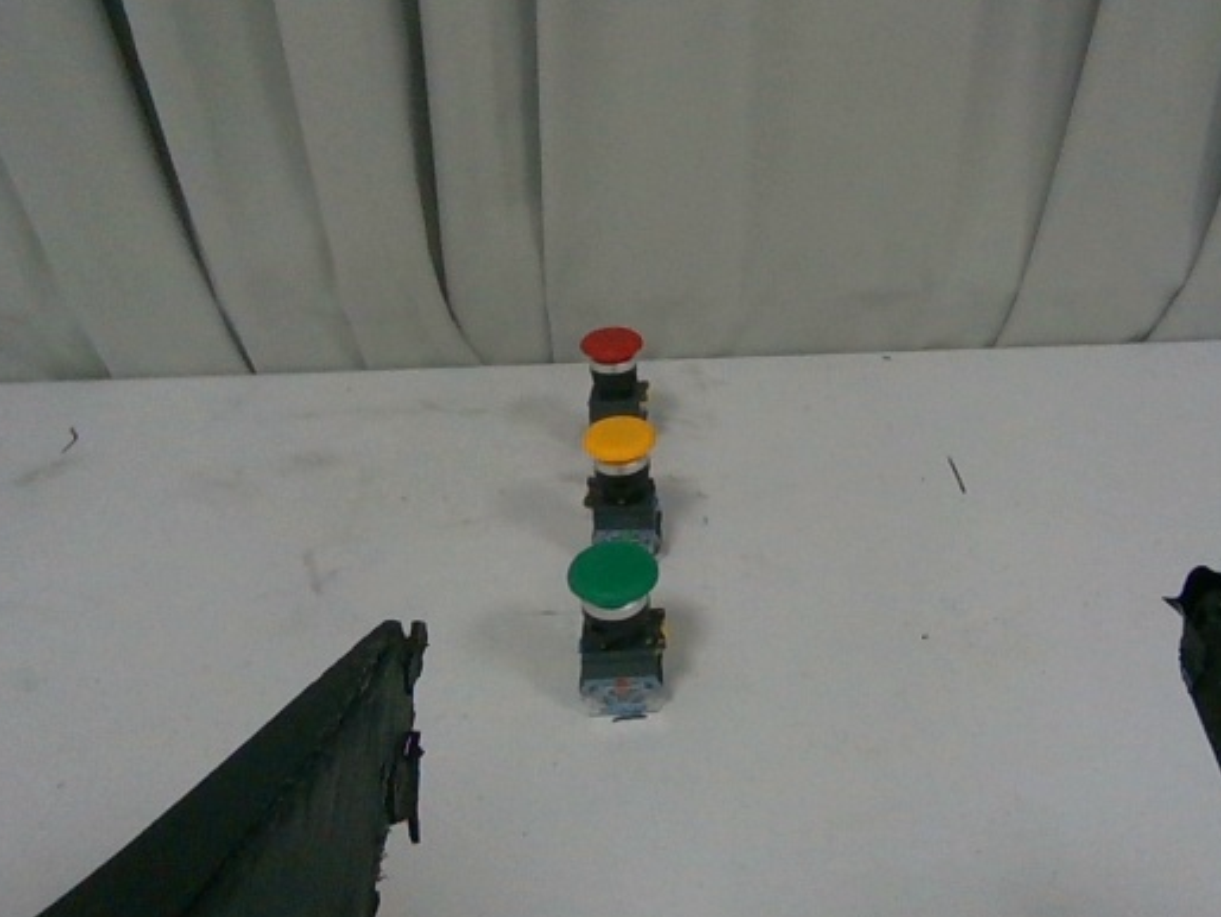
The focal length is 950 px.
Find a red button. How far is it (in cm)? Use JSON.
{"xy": [614, 343], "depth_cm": 57.7}
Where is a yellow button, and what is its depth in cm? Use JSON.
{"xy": [618, 438], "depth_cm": 47.8}
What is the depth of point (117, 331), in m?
0.675
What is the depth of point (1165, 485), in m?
0.562
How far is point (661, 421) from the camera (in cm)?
63.4
